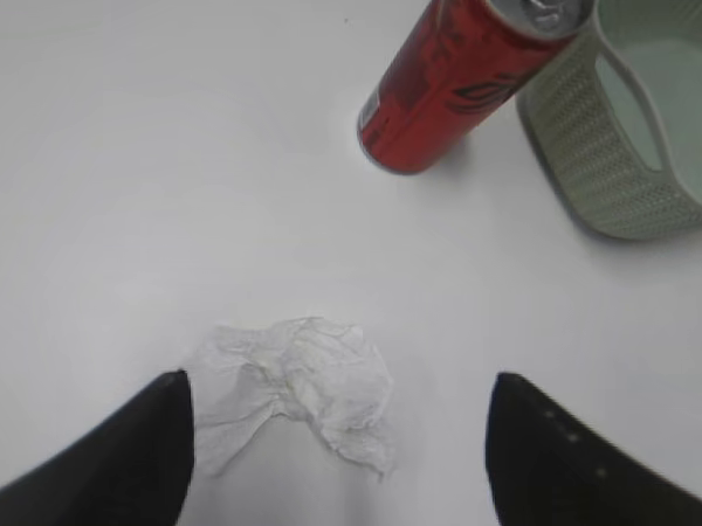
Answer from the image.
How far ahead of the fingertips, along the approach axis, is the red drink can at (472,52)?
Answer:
Roughly 14.2 cm ahead of the tips.
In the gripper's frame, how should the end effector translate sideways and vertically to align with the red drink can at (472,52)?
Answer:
Move the gripper 5.3 cm to the right and 7.1 cm up.
